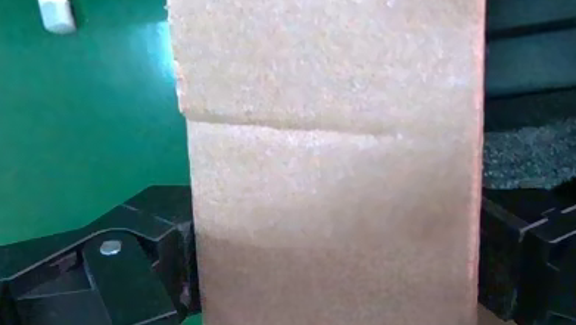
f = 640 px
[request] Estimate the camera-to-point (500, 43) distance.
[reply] 46 cm
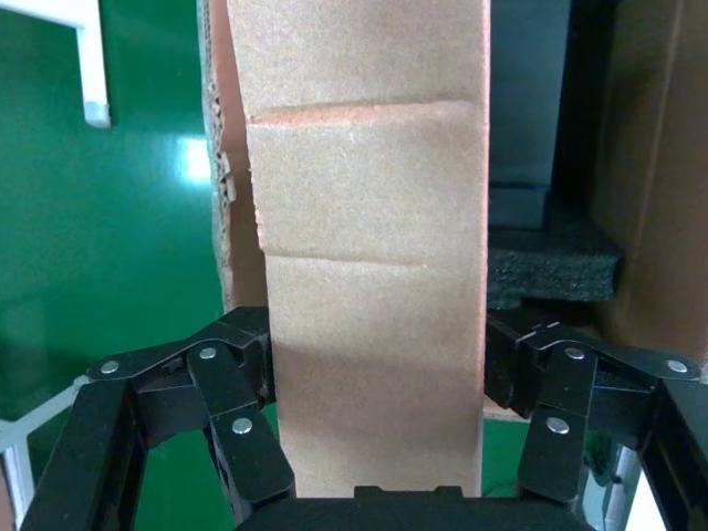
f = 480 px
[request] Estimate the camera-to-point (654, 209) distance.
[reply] 38 cm
